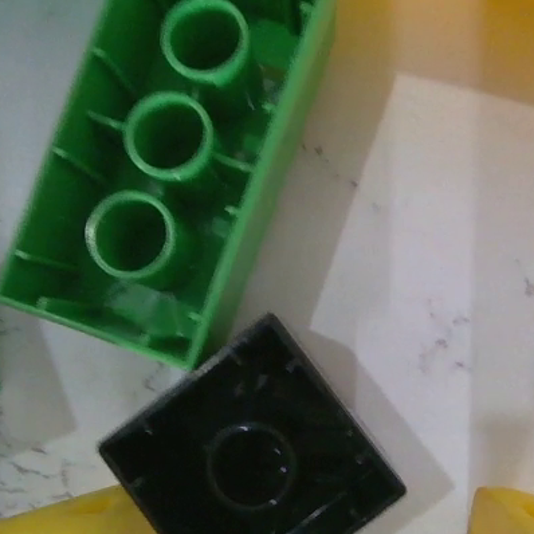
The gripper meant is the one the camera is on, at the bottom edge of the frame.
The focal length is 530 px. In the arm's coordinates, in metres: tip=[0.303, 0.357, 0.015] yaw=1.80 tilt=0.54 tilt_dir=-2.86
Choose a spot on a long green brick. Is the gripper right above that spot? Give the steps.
Long green brick: pixel (168, 156)
Spot straight below the gripper: (318, 511)
Error right in the image ~ -0.025 m
Error up in the image ~ 0.062 m
Image right, in the arm's axes = (cos(yaw), sin(yaw)) = (cos(1.80), sin(1.80)) = (-0.227, 0.974)
Image up, in the arm's axes = (-sin(yaw), cos(yaw)) = (-0.974, -0.227)
Move = error right * image right + error up * image up = -0.025 * (-0.227, 0.974) + 0.062 * (-0.974, -0.227) = (-0.055, -0.038) m
Target = tip + move = (0.303, 0.357) + (-0.055, -0.038) = (0.248, 0.319) m
Distance to move = sqrt((-0.055)**2 + (-0.038)**2) = 0.067 m
Lined up (within 0.02 m)? 0.067 >= 0.02, so no
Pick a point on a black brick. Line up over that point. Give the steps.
Black brick: pixel (251, 485)
Spot straight below the gripper: (318, 511)
Error right in the image ~ -0.009 m
Error up in the image ~ 0.008 m
Image right, in the arm's axes = (cos(yaw), sin(yaw)) = (cos(1.80), sin(1.80)) = (-0.227, 0.974)
Image up, in the arm's axes = (-sin(yaw), cos(yaw)) = (-0.974, -0.227)
Move = error right * image right + error up * image up = -0.009 * (-0.227, 0.974) + 0.008 * (-0.974, -0.227) = (-0.006, -0.011) m
Target = tip + move = (0.303, 0.357) + (-0.006, -0.011) = (0.297, 0.346) m
Distance to move = sqrt((-0.006)**2 + (-0.011)**2) = 0.013 m
Already lined up (within 0.02 m)? 0.013 < 0.02, so yes
